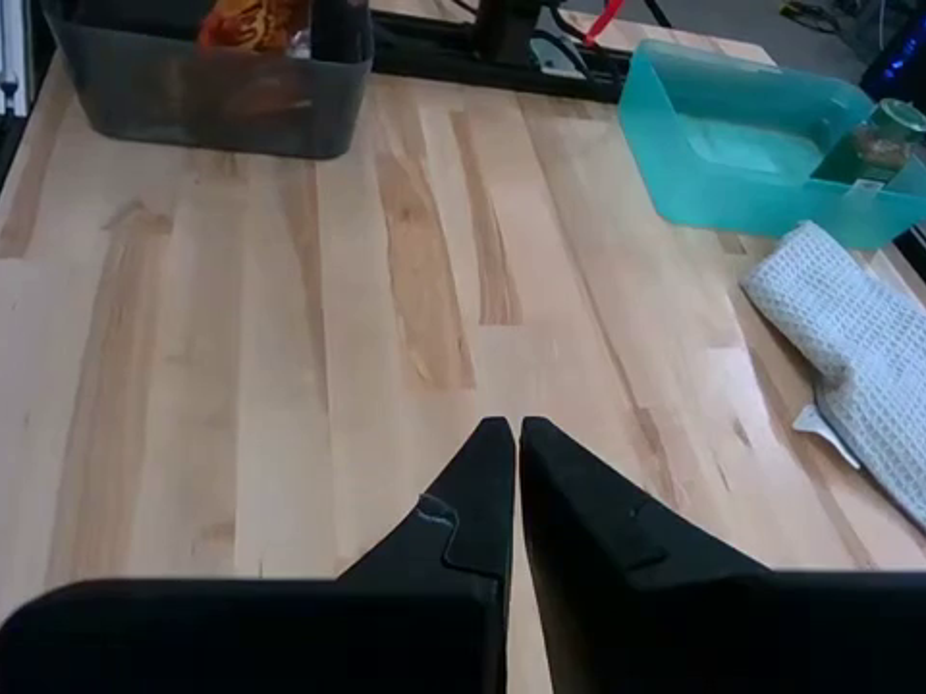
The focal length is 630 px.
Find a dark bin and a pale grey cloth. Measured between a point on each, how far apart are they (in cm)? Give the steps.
Dark bin: at (172, 93), depth ≈ 40.8 cm
Pale grey cloth: at (919, 388), depth ≈ 43.4 cm
Offset across the image ≈ 54.7 cm
Depth offset = 43.4 − 40.8 = 2.6 cm
Distance = √(offset across the image² + depth offset²) = √(54.7² + 2.6²) = 54.8 cm
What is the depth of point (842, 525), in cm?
38.0
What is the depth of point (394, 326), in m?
0.39
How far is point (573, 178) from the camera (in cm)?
53.3
